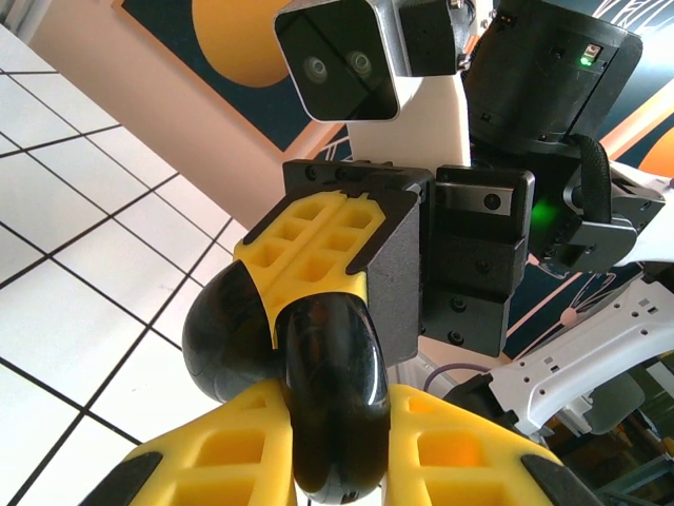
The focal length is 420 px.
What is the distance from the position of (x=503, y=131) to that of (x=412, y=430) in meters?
0.168

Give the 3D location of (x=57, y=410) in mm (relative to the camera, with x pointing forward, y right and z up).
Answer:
(268, -181, -101)

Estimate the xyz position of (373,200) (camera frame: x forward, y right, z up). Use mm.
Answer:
(138, 13, 18)

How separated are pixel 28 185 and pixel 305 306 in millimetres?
417

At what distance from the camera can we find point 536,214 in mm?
237

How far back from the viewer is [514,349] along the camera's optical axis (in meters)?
0.798

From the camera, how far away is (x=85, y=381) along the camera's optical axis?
0.296m

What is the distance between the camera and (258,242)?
138 mm

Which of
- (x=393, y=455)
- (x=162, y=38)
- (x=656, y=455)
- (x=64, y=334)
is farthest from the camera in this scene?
(x=656, y=455)

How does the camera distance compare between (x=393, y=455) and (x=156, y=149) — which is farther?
(x=156, y=149)

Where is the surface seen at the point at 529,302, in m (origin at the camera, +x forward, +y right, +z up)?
(0.759, 0.355, -0.085)

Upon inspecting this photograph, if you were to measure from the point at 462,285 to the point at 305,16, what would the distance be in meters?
0.108

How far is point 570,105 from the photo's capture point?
18.9 centimetres

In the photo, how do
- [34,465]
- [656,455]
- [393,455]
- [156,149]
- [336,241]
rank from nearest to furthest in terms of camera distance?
[393,455]
[336,241]
[34,465]
[156,149]
[656,455]

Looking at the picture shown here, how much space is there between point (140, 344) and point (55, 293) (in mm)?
76

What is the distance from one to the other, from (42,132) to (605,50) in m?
0.515

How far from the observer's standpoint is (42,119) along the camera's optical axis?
18.32 inches

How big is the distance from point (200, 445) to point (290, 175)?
13.4 centimetres

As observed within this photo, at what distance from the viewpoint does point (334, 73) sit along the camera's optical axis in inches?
5.57

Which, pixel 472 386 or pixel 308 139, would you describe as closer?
pixel 472 386

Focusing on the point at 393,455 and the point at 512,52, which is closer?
the point at 393,455

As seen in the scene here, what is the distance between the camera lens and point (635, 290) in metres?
0.406

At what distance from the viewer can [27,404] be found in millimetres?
258
